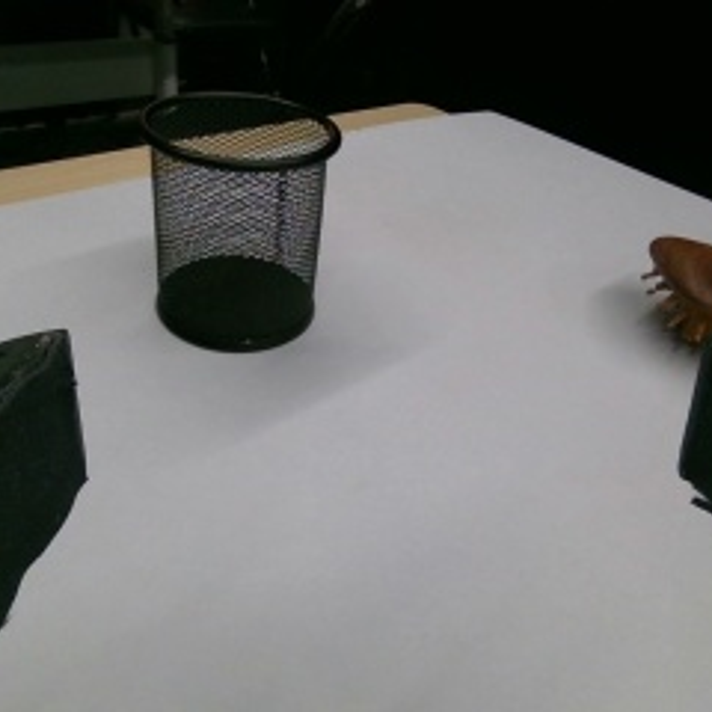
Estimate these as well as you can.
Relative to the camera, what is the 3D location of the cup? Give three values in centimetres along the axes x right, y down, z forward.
(-4.7, -7.8, 25.3)
